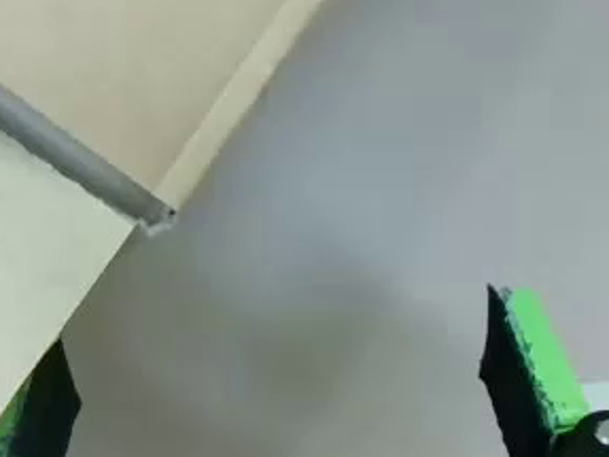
quick q: the spot at (128,137) farther from cam than the spot at (359,211)? (Y/N)
N

Please give distance of the spot at (128,137) from the spot at (209,105). Use cm.
Close to 1.5 centimetres.

How far away does the spot at (209,105) sit from the point where this was shot? Use cm.
That's 13.1 centimetres.

If I'm looking through this camera, how far away is the spot at (376,143)? Use cm.
Roughly 26.0 centimetres from the viewpoint.

How far is the spot at (189,390) from me, looking through this camera? Use cm.
The spot at (189,390) sits about 24.8 centimetres away.

